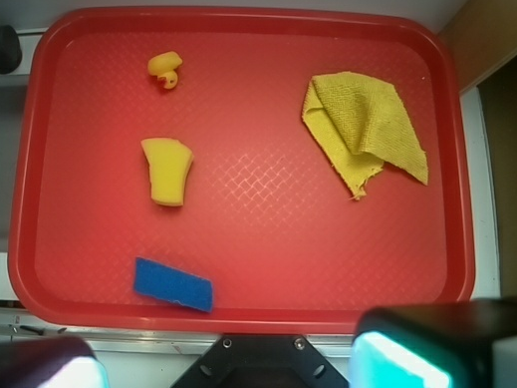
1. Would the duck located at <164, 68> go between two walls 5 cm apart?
yes
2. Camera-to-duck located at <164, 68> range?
Approximately 30.0 cm.
